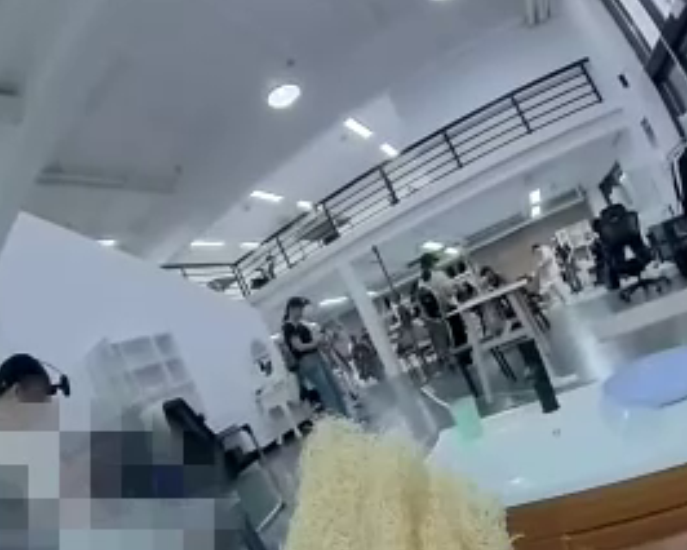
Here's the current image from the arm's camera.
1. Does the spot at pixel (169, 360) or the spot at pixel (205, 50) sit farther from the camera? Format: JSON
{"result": "spot at pixel (205, 50)"}
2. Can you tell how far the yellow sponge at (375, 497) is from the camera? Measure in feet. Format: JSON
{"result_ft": 0.3}
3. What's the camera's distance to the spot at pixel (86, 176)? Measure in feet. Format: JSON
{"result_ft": 19.5}
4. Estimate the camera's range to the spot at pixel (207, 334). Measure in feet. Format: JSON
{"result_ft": 16.7}
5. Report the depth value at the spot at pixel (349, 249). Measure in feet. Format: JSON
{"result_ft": 22.3}
